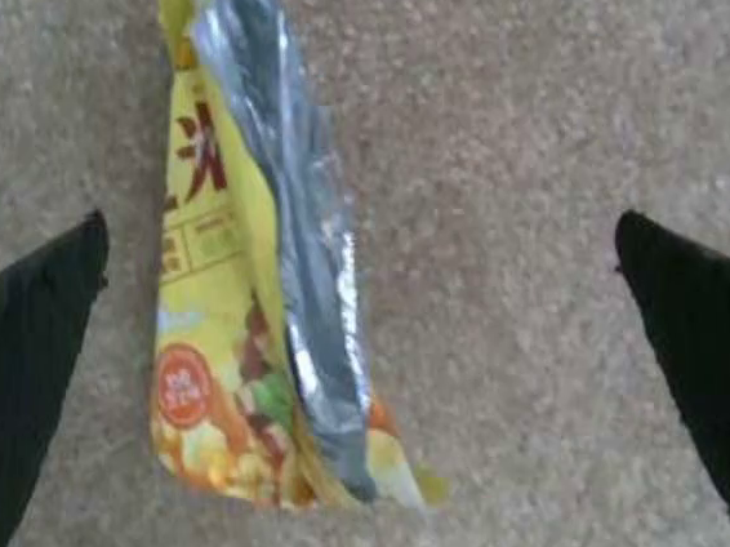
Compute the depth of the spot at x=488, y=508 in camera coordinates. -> 20.3 cm
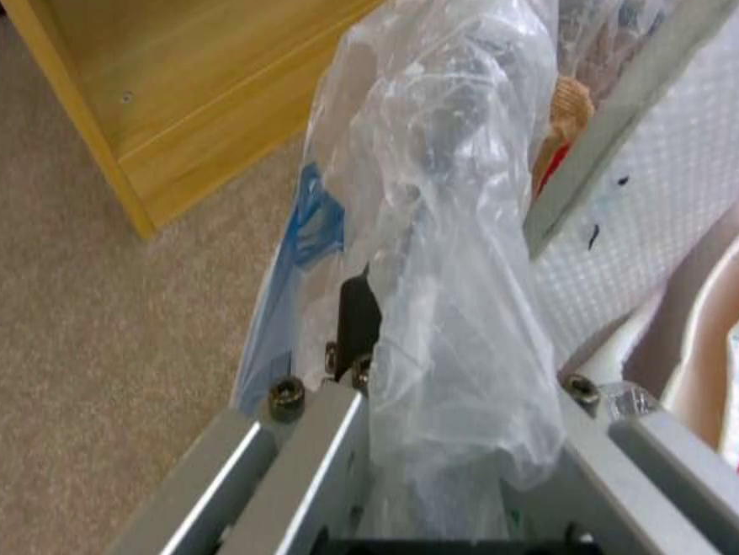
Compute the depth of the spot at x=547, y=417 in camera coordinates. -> 7.9 cm
